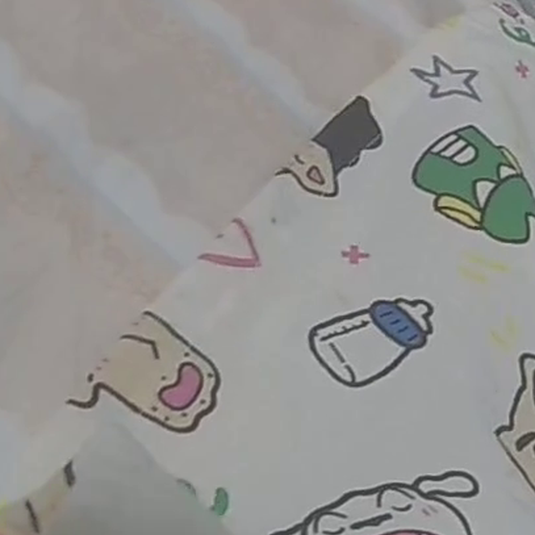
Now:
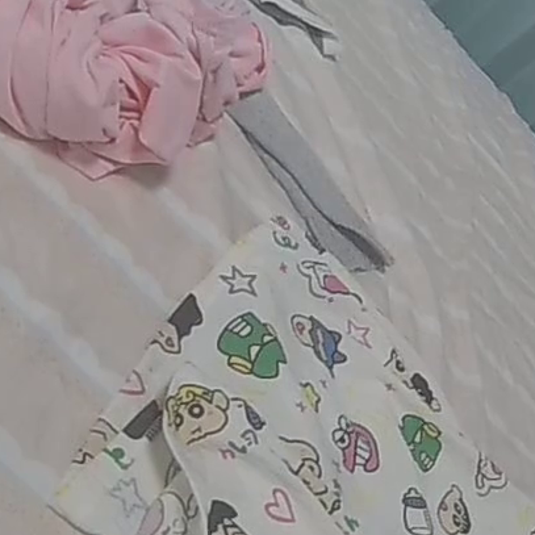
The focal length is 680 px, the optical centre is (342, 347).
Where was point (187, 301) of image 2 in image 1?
[352, 108]
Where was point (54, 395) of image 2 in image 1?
[49, 259]
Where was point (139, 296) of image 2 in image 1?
[258, 94]
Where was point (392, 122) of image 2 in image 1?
out of view
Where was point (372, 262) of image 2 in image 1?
out of view
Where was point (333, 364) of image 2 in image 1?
out of view
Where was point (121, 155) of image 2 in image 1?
out of view
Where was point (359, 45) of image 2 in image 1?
out of view
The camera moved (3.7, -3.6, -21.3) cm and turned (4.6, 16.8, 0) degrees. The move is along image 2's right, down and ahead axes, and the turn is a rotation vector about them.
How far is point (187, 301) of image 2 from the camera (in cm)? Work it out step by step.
Match in image 1: (352, 108)
Lens distortion: too large to triangulate
Depth ≈ 44.3 cm
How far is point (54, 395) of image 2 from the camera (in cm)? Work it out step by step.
Match in image 1: (49, 259)
Lens distortion: too large to triangulate
Depth ≈ 34.6 cm
